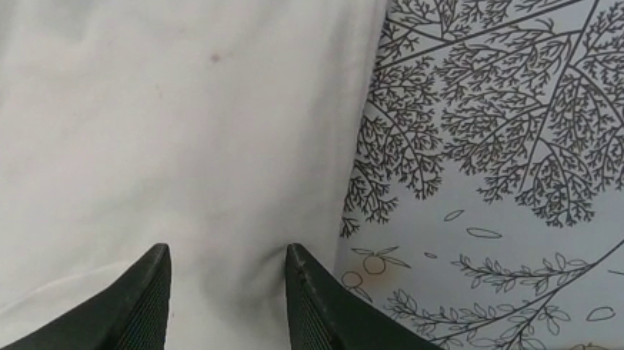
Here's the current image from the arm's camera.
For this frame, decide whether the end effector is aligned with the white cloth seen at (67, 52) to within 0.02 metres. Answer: no
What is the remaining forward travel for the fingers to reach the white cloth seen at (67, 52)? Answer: I'd say 7.0 centimetres.
